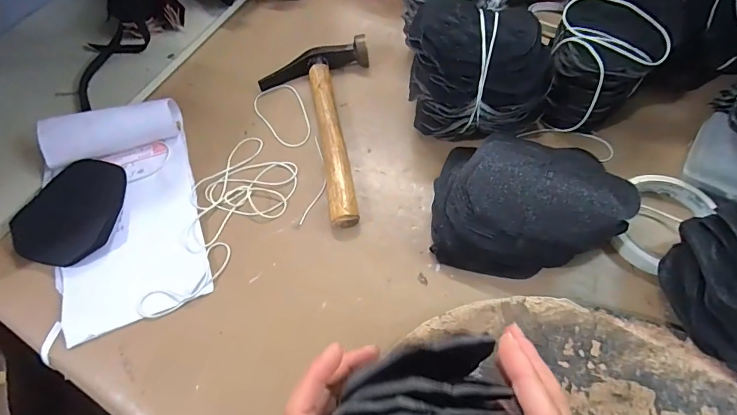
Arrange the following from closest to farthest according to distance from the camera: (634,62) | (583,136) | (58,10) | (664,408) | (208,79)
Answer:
1. (664,408)
2. (634,62)
3. (583,136)
4. (208,79)
5. (58,10)

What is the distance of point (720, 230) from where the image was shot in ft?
0.941

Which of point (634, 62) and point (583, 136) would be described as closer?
point (634, 62)

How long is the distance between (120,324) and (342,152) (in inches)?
9.87

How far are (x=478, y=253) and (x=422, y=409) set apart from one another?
0.160 metres

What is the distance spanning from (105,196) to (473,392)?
1.230 ft

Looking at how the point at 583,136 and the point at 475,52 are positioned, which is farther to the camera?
the point at 583,136

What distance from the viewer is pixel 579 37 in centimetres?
36.1

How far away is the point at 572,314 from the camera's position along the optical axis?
1.020 feet

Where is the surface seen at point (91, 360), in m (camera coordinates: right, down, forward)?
(-0.230, 0.127, 0.336)

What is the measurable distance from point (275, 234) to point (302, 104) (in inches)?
6.30

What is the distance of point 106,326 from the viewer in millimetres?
347

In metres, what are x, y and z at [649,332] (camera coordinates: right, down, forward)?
(0.208, 0.092, 0.299)

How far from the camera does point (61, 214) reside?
386 millimetres

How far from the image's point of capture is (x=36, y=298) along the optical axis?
0.388 meters

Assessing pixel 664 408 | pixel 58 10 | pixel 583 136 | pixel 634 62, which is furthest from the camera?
pixel 58 10

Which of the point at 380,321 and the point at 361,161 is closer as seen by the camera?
the point at 380,321

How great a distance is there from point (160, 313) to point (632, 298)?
0.394 meters

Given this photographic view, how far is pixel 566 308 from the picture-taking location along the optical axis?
0.313 meters

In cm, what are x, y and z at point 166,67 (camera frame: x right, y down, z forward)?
(-25.3, -17.4, 50.5)

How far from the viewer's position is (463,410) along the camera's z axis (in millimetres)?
220

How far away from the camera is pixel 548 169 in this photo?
12.51 inches

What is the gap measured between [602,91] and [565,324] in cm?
20.0
